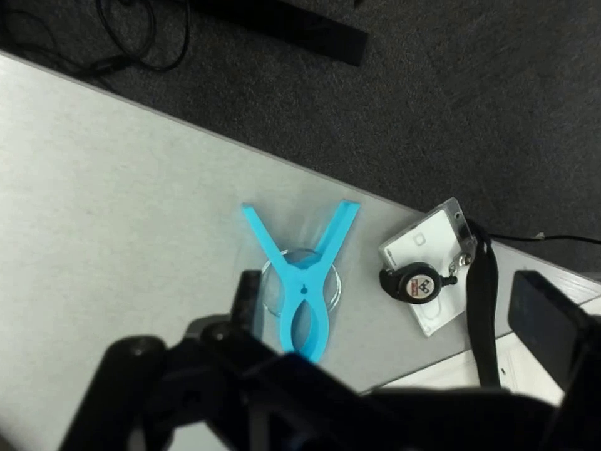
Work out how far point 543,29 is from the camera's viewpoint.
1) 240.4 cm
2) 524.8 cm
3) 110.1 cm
3)
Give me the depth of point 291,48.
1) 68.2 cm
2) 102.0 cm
2)
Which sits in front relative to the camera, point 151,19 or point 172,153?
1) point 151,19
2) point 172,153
2)
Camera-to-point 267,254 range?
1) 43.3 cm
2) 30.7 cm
2)
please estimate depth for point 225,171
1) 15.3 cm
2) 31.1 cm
2)
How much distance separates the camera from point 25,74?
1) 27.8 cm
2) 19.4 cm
1)
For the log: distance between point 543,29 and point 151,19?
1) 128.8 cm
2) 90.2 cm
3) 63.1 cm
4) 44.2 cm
2)
